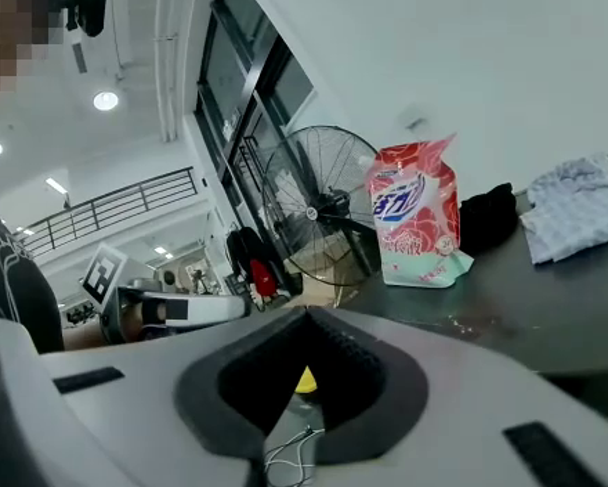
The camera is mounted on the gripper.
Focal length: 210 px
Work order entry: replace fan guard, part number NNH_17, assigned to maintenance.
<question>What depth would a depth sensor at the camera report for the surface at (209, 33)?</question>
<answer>Around 2.27 m.</answer>
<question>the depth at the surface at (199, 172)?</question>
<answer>4.50 m.</answer>
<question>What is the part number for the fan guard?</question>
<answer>NNH_17</answer>
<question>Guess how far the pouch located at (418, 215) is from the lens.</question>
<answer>Estimated at 0.30 m.</answer>
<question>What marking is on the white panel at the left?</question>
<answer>It has a black square marker with a white pattern inside.</answer>
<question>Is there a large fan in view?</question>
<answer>Yes, a large round fan stands near the wall.</answer>
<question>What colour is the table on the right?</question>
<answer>Dark grey</answer>
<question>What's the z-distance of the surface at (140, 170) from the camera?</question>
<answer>It's 4.38 m away.</answer>
